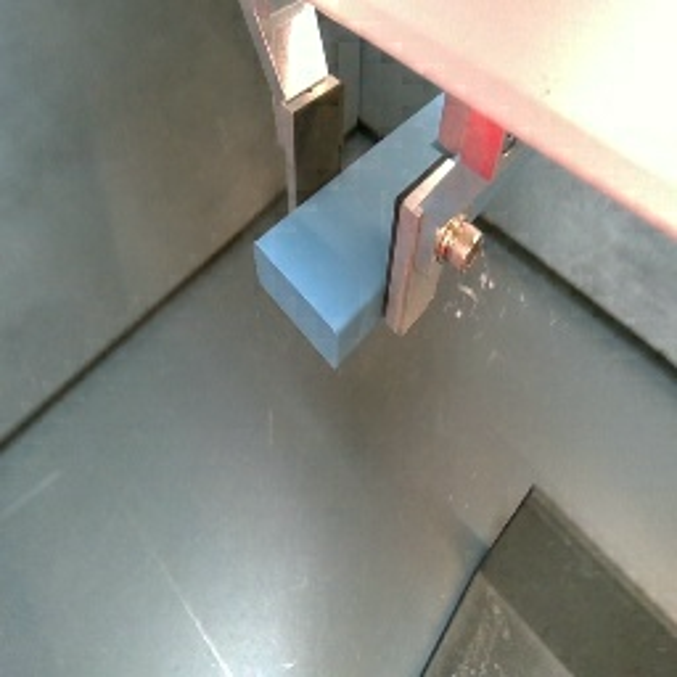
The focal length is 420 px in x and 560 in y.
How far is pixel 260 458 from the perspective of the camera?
22.0 cm

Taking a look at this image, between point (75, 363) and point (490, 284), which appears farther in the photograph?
point (490, 284)

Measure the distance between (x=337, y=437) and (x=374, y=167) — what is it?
0.11m

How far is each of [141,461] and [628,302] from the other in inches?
11.28

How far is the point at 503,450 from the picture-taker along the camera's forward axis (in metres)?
0.22

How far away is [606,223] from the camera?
248 mm

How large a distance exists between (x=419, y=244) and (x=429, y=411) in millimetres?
128

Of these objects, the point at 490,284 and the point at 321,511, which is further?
the point at 490,284

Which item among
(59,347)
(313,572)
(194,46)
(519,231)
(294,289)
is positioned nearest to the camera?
(294,289)

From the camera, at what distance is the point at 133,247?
0.24 metres

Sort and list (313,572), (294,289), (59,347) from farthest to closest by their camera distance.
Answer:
(59,347)
(313,572)
(294,289)

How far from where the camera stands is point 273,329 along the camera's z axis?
0.25 meters

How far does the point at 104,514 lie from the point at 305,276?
0.15 metres

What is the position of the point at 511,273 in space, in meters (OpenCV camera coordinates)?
(0.120, -0.034, 0.274)

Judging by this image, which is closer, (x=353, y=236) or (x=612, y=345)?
(x=353, y=236)

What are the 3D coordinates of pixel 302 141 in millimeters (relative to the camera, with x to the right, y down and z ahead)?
(-10, -52, 144)

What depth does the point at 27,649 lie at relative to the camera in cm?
18.3

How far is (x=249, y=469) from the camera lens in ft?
0.71

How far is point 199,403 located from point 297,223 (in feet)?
0.39

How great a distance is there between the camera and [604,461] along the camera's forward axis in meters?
0.22

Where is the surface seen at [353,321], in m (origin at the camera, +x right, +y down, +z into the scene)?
(0.007, -0.005, 0.135)

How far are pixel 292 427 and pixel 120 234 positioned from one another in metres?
0.13

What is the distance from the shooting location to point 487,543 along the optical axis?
204 mm
